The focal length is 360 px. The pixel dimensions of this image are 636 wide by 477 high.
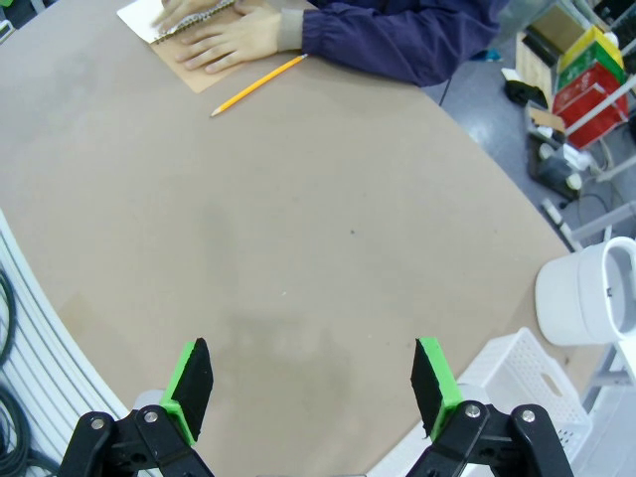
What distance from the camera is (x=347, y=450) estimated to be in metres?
0.37

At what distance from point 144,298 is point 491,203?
1.576ft

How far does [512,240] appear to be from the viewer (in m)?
0.47

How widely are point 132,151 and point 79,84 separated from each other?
177 mm

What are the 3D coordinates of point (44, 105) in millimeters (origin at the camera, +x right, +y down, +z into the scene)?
(-427, -220, 415)

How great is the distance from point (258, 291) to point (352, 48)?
34.9 cm

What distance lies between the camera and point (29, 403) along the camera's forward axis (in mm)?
429

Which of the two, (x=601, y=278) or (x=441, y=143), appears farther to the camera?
(x=441, y=143)

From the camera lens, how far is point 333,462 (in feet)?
1.20

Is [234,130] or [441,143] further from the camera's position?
[441,143]

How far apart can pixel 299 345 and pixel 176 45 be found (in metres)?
0.47

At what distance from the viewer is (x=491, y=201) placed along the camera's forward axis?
0.48 metres

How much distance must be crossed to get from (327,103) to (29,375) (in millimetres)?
655

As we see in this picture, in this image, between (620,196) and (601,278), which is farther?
(620,196)

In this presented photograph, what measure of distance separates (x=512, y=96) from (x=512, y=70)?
26.2 centimetres

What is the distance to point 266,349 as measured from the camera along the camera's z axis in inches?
15.31

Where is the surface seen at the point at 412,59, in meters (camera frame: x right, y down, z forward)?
(0.136, -0.270, 0.459)

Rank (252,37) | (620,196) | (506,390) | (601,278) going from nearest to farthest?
1. (601,278)
2. (506,390)
3. (252,37)
4. (620,196)

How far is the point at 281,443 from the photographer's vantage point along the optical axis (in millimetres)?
364

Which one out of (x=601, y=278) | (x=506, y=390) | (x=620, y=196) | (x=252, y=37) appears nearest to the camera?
(x=601, y=278)

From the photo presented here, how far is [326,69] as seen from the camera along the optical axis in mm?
497

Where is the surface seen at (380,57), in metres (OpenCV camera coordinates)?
(0.087, -0.266, 0.453)

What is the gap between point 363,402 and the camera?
38.9 centimetres
